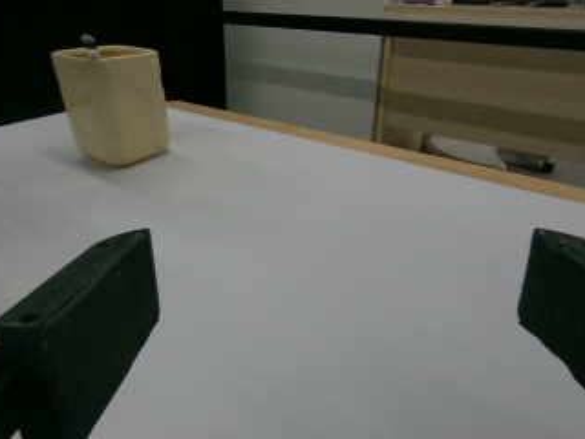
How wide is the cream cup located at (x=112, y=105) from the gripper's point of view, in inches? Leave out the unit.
4.0
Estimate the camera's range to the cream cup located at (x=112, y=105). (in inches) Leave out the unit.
15.1
